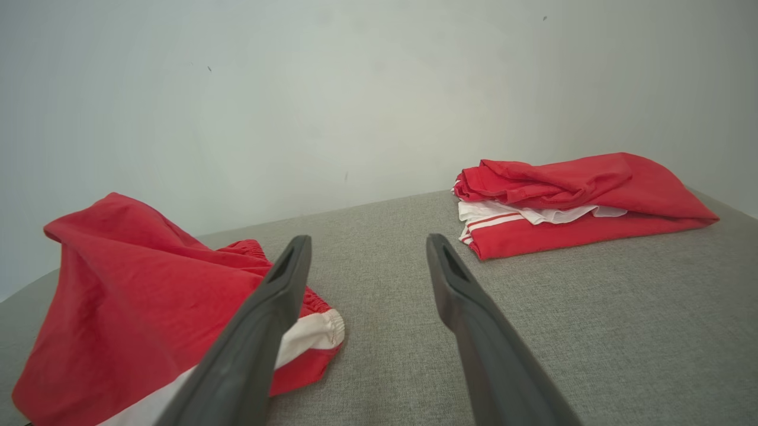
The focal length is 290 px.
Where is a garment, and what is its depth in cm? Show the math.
Pixel: (617, 185)
Edge pixels: (459, 213), (678, 180)
Size in pixels = √((678 − 459)² + (213 − 180)²) = 221 px
Actual size ≈ 21.6 cm
Distance = focal length × actual size / size in pixels = 290 × 21.6 / 221 = 28.3 cm
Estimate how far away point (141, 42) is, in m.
0.48
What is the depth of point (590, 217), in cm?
27.1
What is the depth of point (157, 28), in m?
0.47
